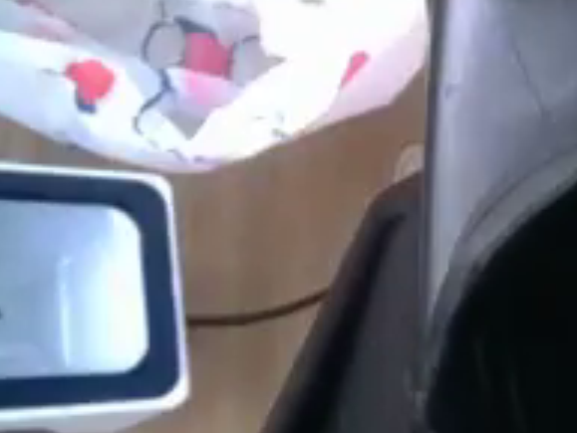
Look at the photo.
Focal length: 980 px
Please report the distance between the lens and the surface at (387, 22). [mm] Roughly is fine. Roughly 425 millimeters
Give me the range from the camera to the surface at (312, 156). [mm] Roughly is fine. Roughly 545 millimeters
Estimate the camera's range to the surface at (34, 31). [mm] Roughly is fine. Roughly 460 millimeters
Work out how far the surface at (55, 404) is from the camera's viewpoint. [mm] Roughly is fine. Roughly 344 millimeters
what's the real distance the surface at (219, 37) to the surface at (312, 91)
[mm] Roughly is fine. Roughly 116 millimeters
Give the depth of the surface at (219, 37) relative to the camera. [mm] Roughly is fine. Roughly 515 millimeters
